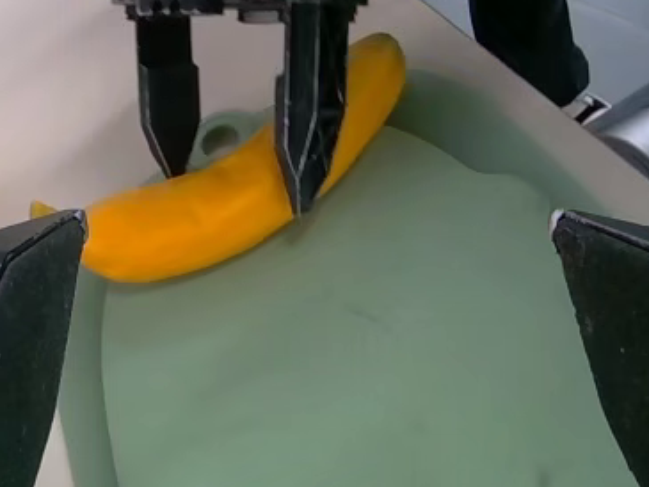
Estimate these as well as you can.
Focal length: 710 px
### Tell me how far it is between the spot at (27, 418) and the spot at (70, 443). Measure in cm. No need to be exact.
Approximately 19 cm.

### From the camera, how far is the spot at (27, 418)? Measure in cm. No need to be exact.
Approximately 8 cm.

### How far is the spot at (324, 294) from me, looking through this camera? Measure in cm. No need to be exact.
Approximately 25 cm.

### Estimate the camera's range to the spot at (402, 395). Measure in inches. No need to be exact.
Approximately 9 in.

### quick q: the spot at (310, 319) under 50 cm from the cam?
Yes.

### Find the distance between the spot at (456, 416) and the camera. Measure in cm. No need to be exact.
Approximately 22 cm.

